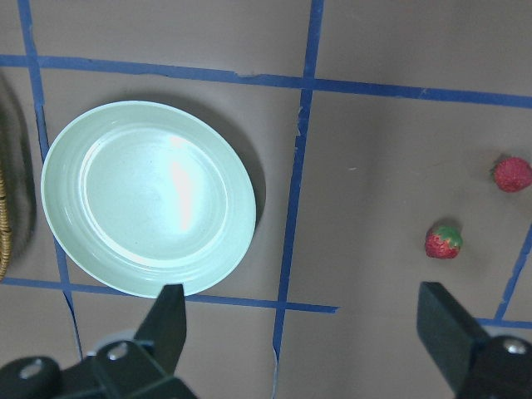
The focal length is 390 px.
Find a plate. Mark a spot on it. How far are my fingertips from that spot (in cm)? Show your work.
Where the fingertips would meet: at (300, 292), depth: about 15.9 cm
Plate: at (148, 199), depth: about 37.3 cm
Ahead = object depth - fingertip depth = 37.3 - 15.9 = 21.4 cm
Right of the fingertips: about -13.1 cm
Down from the fingertips: about -3.8 cm
Distance = sqrt(ahead^2 + right^2 + down^2) = sqrt(21.4^2 + (-13.1)^2 + (-3.8)^2) = 25.4 cm
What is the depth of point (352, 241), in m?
0.392
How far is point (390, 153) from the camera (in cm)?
35.4
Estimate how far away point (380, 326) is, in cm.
43.3
